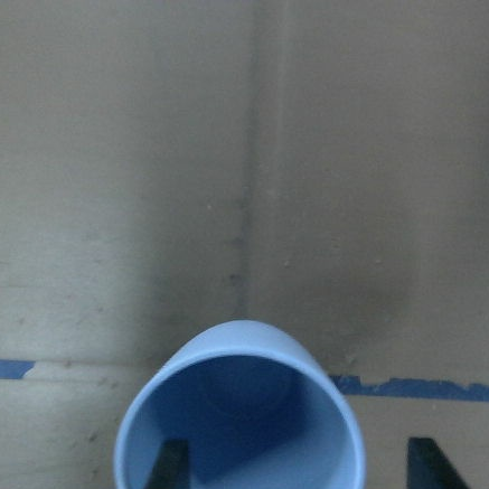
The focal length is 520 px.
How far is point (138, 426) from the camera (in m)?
0.173
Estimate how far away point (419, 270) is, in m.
0.261
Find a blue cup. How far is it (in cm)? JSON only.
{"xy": [278, 464], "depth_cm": 22.0}
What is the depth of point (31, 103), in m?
0.251
